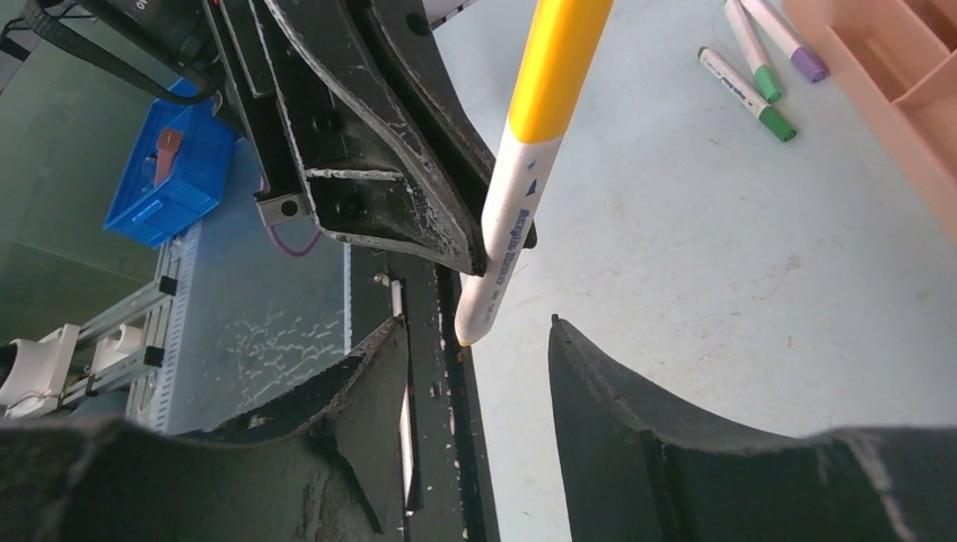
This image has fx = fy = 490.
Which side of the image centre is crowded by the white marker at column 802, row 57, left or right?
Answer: Right
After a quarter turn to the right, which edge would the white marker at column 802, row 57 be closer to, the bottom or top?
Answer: Bottom
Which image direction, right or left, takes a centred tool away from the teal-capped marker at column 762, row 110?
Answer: Left
